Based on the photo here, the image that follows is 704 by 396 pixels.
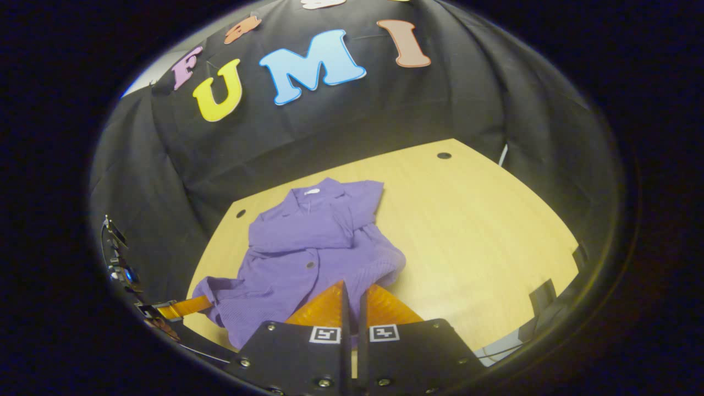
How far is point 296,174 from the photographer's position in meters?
0.72

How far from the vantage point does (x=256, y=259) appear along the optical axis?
0.39m

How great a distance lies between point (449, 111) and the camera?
22.08 inches

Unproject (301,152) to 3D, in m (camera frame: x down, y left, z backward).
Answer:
(-0.227, 0.207, -0.660)

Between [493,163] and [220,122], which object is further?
[220,122]

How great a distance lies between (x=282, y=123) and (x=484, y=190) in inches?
28.45

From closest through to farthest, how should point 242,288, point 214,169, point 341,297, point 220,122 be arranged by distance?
1. point 341,297
2. point 242,288
3. point 220,122
4. point 214,169

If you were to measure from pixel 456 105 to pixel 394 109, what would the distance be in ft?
0.93

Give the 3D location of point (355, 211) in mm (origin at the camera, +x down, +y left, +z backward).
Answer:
(25, -7, -430)

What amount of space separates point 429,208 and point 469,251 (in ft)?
0.52

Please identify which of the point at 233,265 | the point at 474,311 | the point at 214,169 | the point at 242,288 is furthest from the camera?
the point at 214,169

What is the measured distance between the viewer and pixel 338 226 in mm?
396

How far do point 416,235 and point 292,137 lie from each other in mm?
581

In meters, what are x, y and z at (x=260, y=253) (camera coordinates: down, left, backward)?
(0.147, 0.236, -0.389)

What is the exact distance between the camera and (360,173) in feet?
2.04

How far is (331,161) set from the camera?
0.70m

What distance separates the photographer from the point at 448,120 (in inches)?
23.15

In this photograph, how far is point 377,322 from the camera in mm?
78

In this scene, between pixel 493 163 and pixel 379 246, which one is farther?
pixel 493 163

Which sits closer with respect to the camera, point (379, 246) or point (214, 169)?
point (379, 246)

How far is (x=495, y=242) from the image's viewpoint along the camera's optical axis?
267 mm

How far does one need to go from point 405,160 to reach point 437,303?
536 millimetres

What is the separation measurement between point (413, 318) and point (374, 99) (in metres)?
0.68
